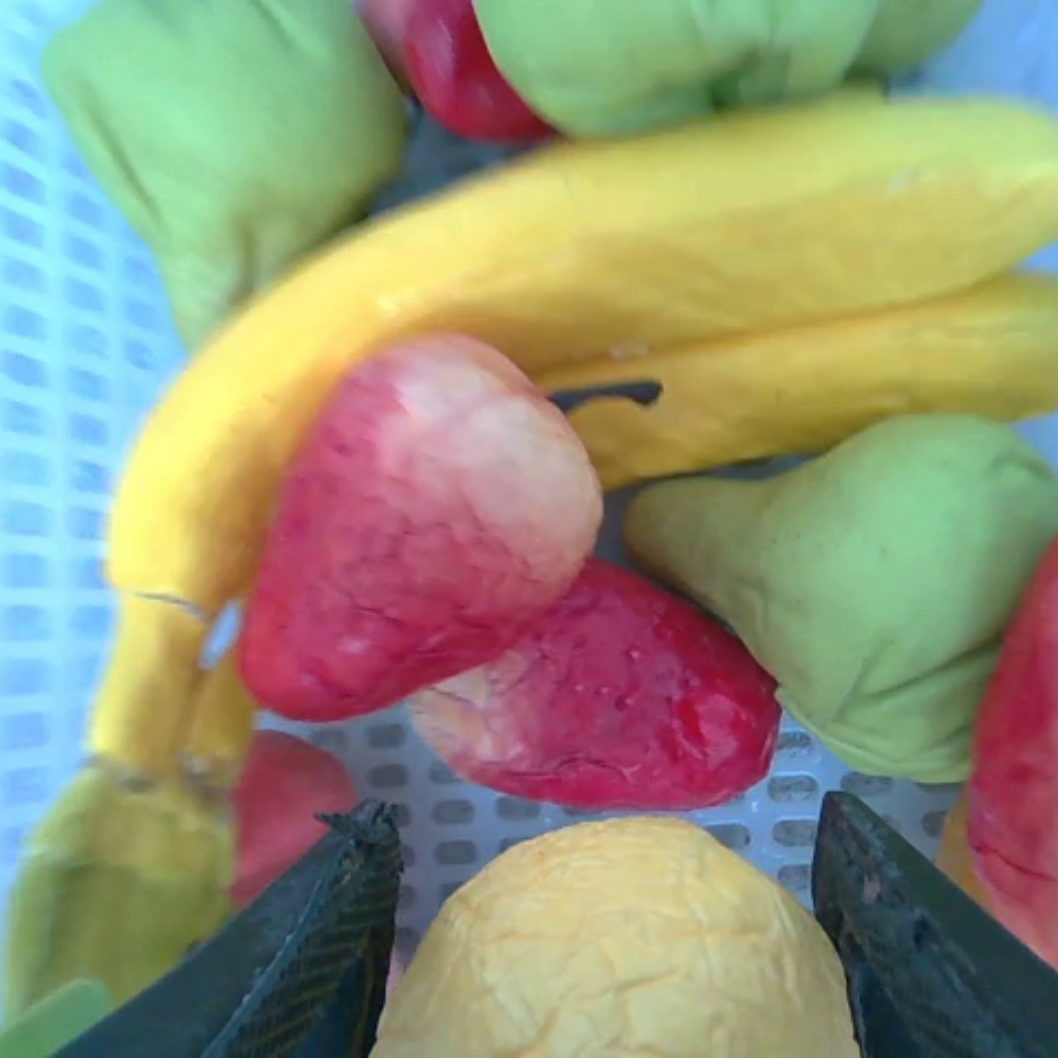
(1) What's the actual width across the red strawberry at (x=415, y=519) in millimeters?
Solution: 45 millimetres
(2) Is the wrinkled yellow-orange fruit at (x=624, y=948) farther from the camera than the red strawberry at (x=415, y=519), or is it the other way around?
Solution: The red strawberry
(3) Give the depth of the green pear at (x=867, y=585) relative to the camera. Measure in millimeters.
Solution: 132 millimetres
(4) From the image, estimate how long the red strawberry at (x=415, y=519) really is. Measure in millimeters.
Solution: 69 millimetres
